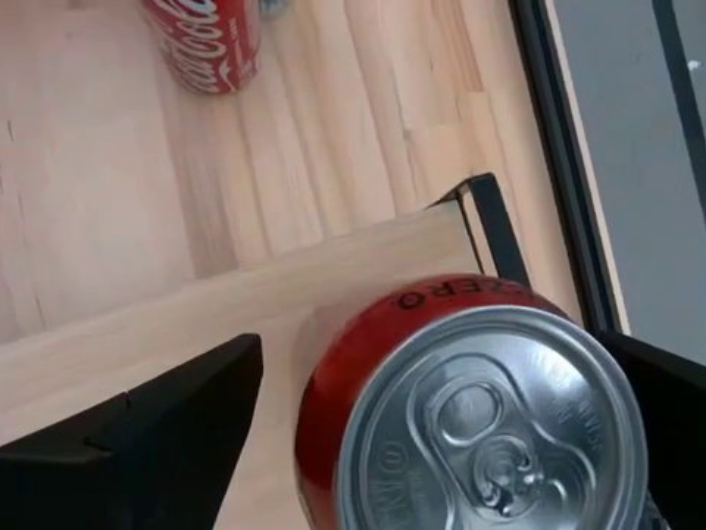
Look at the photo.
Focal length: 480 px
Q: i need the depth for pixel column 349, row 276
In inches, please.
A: Close to 7.9 in.
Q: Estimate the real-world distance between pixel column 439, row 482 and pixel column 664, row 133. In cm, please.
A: Just about 161.2 cm.
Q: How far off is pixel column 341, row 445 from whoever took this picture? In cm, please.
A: Roughly 7.7 cm.
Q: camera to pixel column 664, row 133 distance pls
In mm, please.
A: That's 1342 mm.
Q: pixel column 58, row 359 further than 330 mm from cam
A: no
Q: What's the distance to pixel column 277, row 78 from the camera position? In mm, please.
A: I'd say 347 mm.
